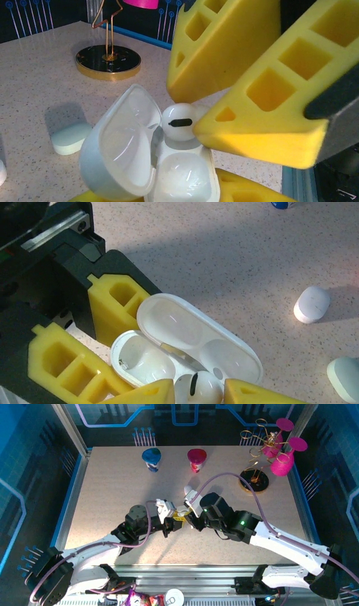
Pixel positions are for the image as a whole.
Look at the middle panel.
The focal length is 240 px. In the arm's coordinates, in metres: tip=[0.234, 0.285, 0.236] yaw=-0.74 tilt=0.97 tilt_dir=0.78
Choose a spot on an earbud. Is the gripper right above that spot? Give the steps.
Earbud: at (200, 400)
Spot straight below the gripper: (197, 392)
Gap right in the picture ~ 0.001 m
Gap up in the picture ~ -0.003 m
Picture right, in the arm's axes = (cos(yaw), sin(yaw)) = (cos(-0.74), sin(-0.74)) = (0.738, -0.674)
Picture up, in the arm's axes = (-sin(yaw), cos(yaw)) = (0.674, 0.738)
Move = gap right * picture right + gap up * picture up = 0.001 * (0.738, -0.674) + (-0.003) * (0.674, 0.738) = (-0.001, -0.003) m
New position = tip + move = (0.234, 0.285) + (-0.001, -0.003) = (0.233, 0.282) m
Distance to move = sqrt((-0.001)**2 + (-0.003)**2) = 0.003 m
Lined up (within 0.02 m)? 0.003 < 0.02, so yes
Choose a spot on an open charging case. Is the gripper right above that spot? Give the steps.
Open charging case: at (183, 337)
Spot straight below the gripper: (197, 392)
Gap right in the picture ~ -0.006 m
Gap up in the picture ~ 0.020 m
Picture right, in the arm's axes = (cos(yaw), sin(yaw)) = (cos(-0.74), sin(-0.74)) = (0.738, -0.674)
Picture up, in the arm's axes = (-sin(yaw), cos(yaw)) = (0.674, 0.738)
Move = gap right * picture right + gap up * picture up = -0.006 * (0.738, -0.674) + 0.020 * (0.674, 0.738) = (0.009, 0.019) m
New position = tip + move = (0.234, 0.285) + (0.009, 0.019) = (0.243, 0.304) m
Distance to move = sqrt(0.009**2 + 0.019**2) = 0.021 m
Lined up (within 0.02 m)? 0.021 >= 0.02, so no
